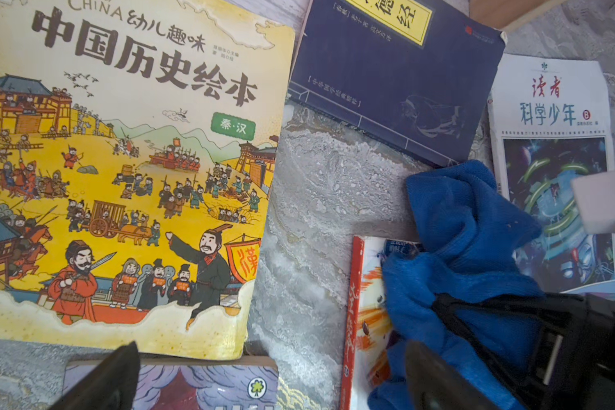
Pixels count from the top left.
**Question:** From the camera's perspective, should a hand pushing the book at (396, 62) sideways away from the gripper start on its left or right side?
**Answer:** Left.

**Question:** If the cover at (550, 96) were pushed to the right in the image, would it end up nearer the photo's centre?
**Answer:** No.

